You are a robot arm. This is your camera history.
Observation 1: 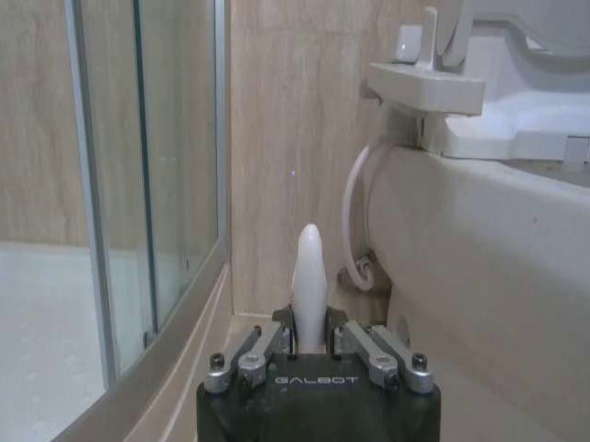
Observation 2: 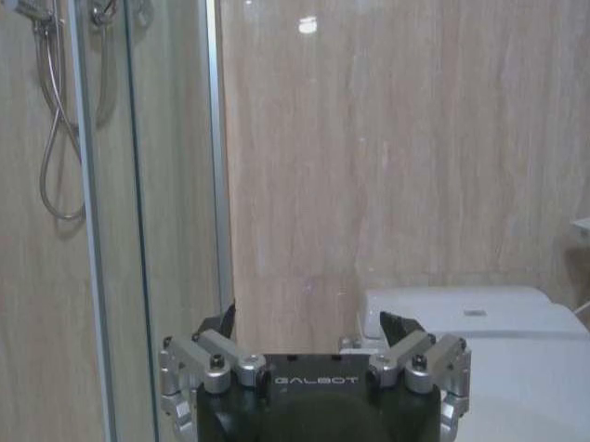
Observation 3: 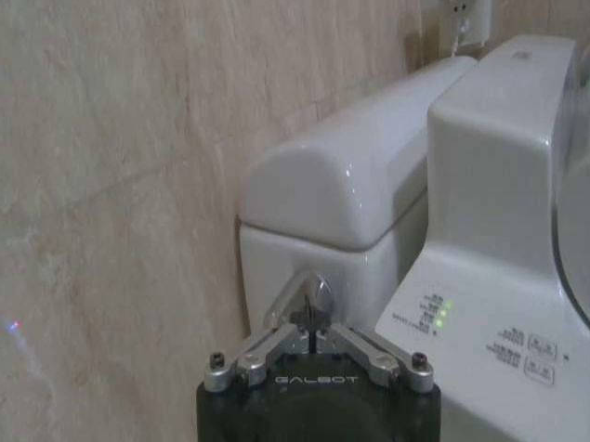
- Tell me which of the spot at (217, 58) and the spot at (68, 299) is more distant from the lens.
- The spot at (217, 58).
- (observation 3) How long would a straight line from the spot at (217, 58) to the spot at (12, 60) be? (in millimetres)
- 155 millimetres.
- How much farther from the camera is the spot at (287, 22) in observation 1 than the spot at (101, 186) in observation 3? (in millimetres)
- 470 millimetres.
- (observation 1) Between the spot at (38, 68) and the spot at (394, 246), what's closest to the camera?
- The spot at (394, 246).
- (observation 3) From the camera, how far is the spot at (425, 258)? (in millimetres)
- 213 millimetres.
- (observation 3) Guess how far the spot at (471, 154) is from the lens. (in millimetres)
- 181 millimetres.
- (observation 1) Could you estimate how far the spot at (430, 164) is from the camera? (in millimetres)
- 416 millimetres.
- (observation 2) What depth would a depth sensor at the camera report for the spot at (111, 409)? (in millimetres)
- 430 millimetres.
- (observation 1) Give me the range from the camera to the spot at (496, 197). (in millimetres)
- 308 millimetres.
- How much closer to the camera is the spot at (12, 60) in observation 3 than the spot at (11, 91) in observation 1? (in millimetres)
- 567 millimetres.
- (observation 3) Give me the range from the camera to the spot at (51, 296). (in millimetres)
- 204 millimetres.
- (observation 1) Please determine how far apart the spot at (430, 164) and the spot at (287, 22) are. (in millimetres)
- 452 millimetres.
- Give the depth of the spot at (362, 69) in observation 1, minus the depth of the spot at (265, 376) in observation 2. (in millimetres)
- 598 millimetres.
